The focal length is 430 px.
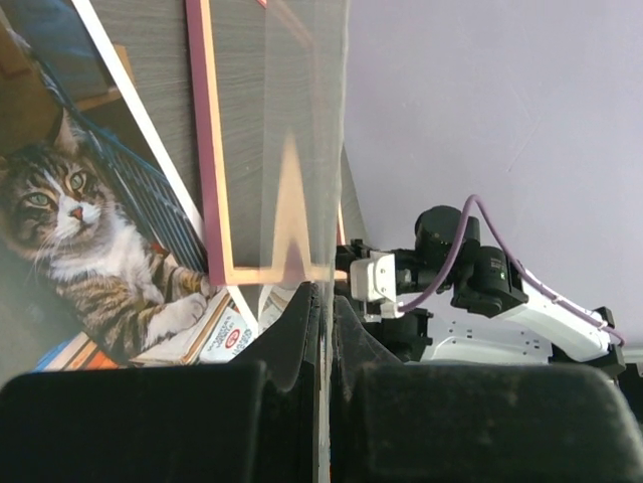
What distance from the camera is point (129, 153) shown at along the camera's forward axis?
1.279 feet

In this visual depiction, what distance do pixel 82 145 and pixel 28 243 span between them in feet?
0.300

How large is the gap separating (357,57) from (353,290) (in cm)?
58.4

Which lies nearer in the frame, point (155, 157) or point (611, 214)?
point (155, 157)

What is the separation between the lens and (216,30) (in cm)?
54.2

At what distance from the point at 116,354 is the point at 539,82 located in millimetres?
811

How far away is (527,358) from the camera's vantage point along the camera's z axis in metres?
0.639

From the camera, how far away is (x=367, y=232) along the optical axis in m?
1.004

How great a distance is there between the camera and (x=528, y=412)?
0.031 metres

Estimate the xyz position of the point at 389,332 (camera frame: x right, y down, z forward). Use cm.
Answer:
(10.9, 14.5, 68.7)

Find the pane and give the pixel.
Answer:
(311, 101)

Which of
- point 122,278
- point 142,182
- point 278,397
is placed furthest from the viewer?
point 142,182

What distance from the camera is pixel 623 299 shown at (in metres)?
0.867

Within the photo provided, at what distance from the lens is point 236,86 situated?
570mm

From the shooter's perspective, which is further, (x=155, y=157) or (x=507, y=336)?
(x=507, y=336)

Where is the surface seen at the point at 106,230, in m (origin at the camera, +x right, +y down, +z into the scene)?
(-0.175, -0.009, 0.359)

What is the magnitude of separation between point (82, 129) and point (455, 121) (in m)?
0.698

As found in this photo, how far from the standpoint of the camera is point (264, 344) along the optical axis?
9.2 cm
